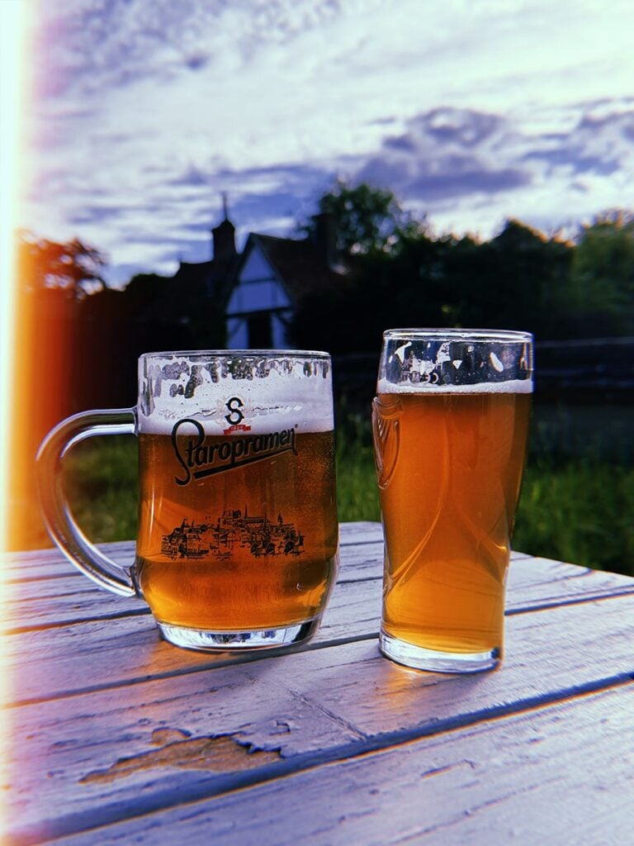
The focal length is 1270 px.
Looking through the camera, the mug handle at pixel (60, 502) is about 62 cm away.
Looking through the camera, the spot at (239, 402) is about 58 cm away.
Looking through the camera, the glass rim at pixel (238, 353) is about 58 cm away.
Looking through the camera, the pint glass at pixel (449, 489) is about 58 cm away.
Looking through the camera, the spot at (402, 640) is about 59 cm away.
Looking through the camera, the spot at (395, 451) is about 60 cm away.
